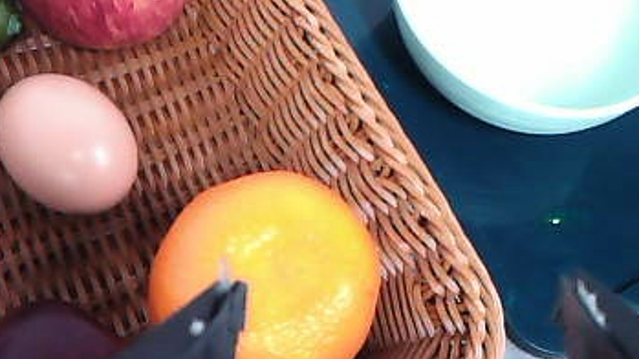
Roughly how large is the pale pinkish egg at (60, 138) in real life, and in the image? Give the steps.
True span ≈ 5.7 cm
Opposite edges: (10, 88), (120, 198)
Span in pixels = √((120 − 10)² + (198 − 88)²) = 156 px
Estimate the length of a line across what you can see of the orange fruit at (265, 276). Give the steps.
True span ≈ 7.4 cm
Opposite edges: (189, 204), (350, 358)
Span in pixels = √((350 − 189)² + (358 − 204)²) = 223 px
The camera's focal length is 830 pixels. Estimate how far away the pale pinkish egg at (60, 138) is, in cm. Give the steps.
Depth = focal length × true span ÷ span in pixels = 830 × 5.7 ÷ 156 = 30.3 cm
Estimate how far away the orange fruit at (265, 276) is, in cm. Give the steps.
Depth = focal length × true span ÷ span in pixels = 830 × 7.4 ÷ 223 = 27.5 cm
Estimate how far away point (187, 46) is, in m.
0.367
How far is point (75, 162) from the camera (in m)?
0.291
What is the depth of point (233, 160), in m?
0.347
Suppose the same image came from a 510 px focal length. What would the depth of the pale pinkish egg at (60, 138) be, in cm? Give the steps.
Depth = focal length × true span ÷ span in pixels = 510 × 5.7 ÷ 156 = 18.6 cm
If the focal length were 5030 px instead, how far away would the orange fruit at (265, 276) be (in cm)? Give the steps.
Depth = focal length × true span ÷ span in pixels = 5030 × 7.4 ÷ 223 = 166.9 cm
